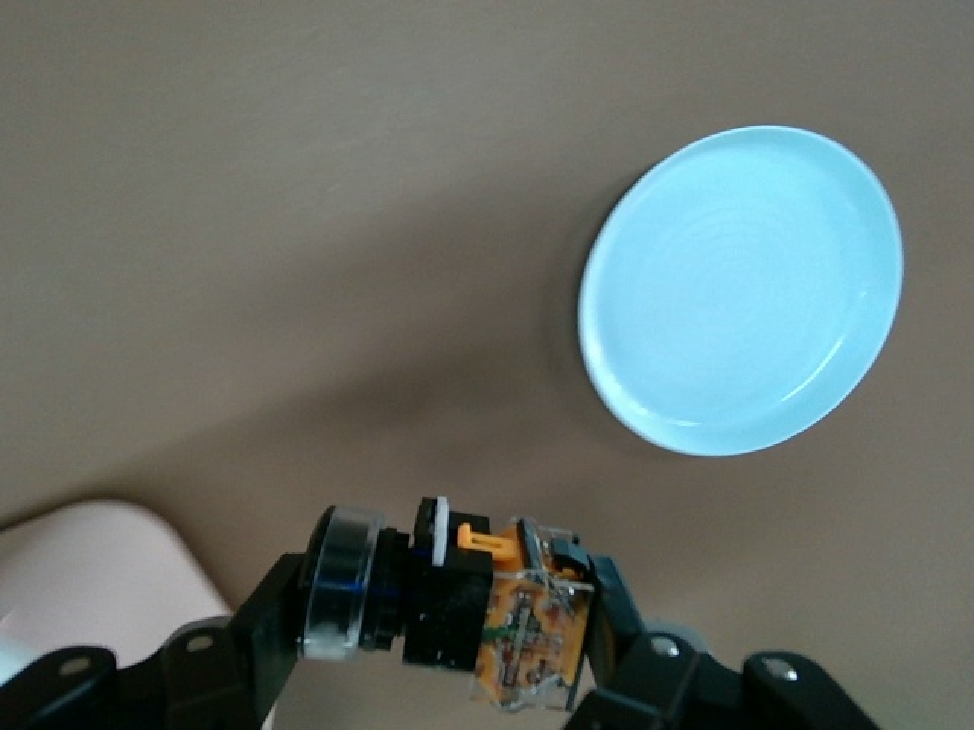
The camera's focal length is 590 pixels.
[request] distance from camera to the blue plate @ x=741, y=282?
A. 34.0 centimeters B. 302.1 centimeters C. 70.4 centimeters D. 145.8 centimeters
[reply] A
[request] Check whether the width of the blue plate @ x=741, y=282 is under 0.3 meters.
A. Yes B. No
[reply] A
